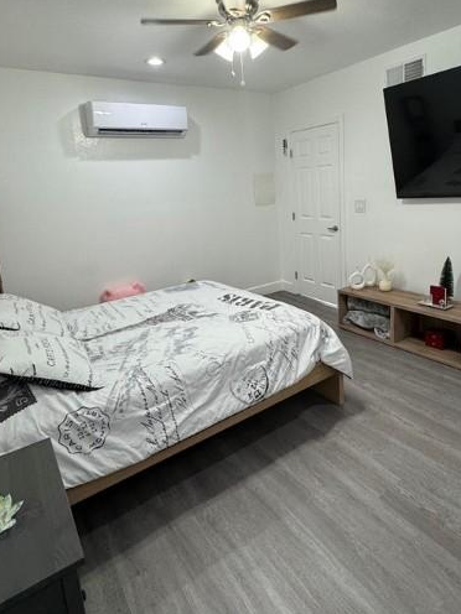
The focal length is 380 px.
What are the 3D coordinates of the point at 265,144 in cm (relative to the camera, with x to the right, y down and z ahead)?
(45, -208, 455)

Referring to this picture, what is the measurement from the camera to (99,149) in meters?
3.55

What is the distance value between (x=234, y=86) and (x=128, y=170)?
5.20 feet

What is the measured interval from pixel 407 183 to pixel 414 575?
9.10 ft

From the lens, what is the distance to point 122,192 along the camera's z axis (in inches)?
148

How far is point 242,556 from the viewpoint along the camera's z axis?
175 cm

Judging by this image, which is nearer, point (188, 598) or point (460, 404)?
point (188, 598)

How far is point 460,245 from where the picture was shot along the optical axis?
3079mm

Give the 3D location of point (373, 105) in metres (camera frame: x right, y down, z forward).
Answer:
(1.36, -1.92, 3.33)

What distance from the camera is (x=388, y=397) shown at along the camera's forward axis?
8.88 feet

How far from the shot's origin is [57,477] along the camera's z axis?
1304 millimetres

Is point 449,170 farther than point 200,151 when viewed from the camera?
No

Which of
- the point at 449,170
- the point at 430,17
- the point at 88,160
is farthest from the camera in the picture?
the point at 88,160

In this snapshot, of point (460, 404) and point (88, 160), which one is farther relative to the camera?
point (88, 160)

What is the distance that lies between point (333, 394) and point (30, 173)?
309 centimetres

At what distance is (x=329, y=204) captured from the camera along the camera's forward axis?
4123 mm

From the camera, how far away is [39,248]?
11.5 feet

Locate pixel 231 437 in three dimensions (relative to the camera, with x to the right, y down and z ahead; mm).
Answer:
(10, 754, 2467)

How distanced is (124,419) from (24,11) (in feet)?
7.87

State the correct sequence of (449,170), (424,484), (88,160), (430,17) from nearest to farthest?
(424,484), (430,17), (449,170), (88,160)

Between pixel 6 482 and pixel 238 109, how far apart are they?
13.7 ft

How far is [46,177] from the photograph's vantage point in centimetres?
338

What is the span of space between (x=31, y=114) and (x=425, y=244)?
366cm
